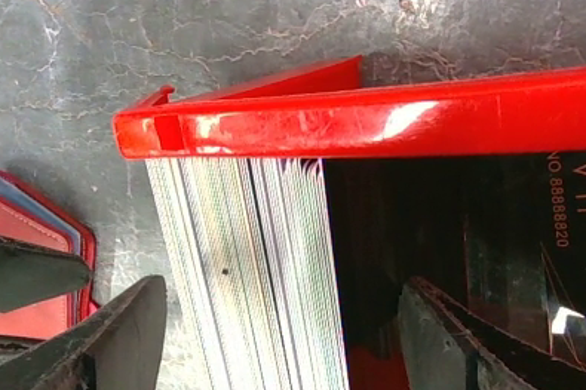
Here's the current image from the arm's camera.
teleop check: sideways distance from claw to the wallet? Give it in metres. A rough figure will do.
left by 0.13 m
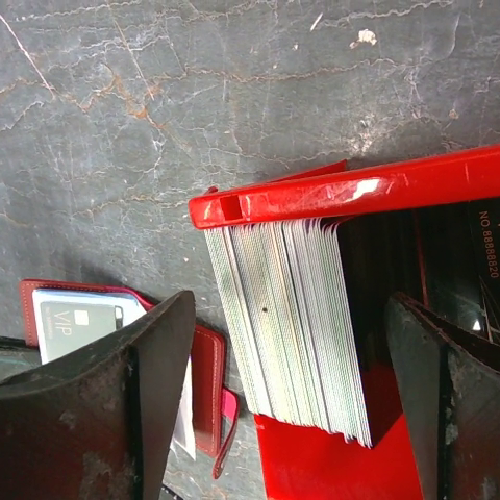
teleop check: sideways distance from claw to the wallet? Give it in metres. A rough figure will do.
left by 0.05 m
